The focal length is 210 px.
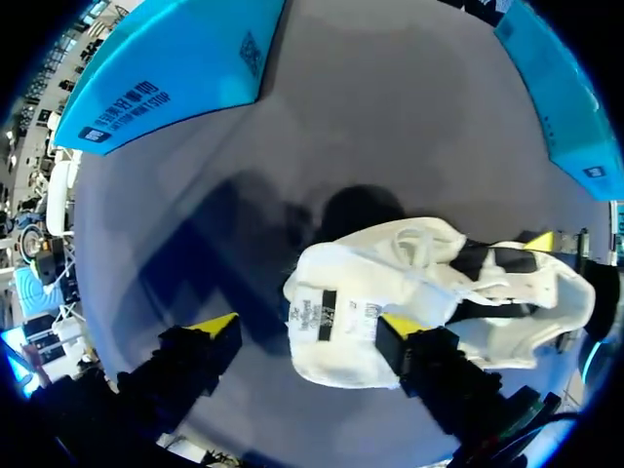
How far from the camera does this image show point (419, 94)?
0.489 feet

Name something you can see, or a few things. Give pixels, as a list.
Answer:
- tongue (327, 314)

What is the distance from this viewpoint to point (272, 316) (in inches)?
7.35

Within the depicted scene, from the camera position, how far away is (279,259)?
0.18 m

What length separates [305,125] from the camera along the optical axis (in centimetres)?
16.9

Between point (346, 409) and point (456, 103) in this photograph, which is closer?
point (456, 103)

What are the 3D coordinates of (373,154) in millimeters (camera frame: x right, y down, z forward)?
(55, -73, 163)

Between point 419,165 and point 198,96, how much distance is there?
22.2 centimetres

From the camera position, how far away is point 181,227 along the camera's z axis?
0.20 m

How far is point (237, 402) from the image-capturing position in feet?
0.68

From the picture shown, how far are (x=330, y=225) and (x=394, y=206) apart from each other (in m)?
0.06

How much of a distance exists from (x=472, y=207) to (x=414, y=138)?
86mm

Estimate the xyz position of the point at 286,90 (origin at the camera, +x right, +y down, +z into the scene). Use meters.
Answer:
(-0.024, -0.150, 0.168)

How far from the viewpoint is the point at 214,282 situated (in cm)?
19.3

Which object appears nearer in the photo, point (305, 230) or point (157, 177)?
point (305, 230)

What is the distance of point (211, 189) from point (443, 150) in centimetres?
23.0

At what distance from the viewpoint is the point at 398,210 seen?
0.16m

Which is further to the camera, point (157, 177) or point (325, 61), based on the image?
point (157, 177)
